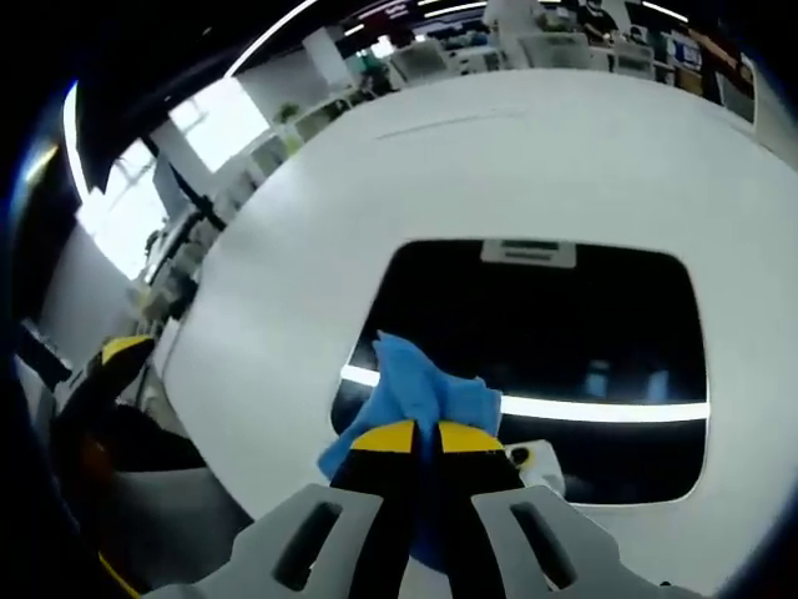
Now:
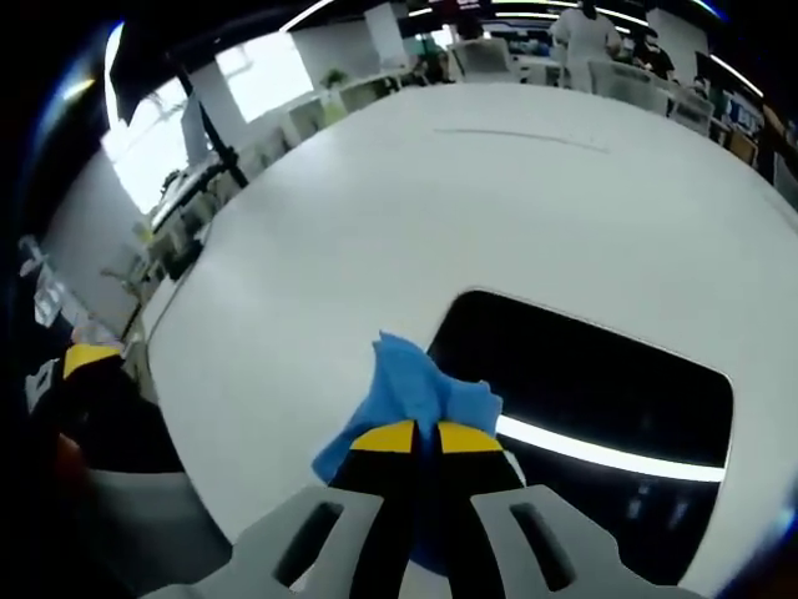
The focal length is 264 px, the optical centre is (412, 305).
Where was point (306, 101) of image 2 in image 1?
[265, 140]
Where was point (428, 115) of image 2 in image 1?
[375, 127]
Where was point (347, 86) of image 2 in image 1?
[301, 117]
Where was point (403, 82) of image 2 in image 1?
[353, 102]
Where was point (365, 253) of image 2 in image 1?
[336, 248]
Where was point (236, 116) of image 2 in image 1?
[202, 168]
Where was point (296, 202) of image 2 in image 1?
[274, 227]
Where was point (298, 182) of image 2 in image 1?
[273, 211]
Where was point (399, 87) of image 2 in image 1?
[350, 107]
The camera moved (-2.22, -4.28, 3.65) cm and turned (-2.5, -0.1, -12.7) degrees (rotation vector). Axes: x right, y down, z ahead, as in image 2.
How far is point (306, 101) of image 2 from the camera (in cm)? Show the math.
Match in image 1: (265, 140)
Lens distortion: too large to triangulate
Depth by eye ≈ 313.8 cm
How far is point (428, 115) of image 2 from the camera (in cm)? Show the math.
Match in image 1: (375, 127)
Lens distortion: too large to triangulate
Depth by eye ≈ 46.4 cm
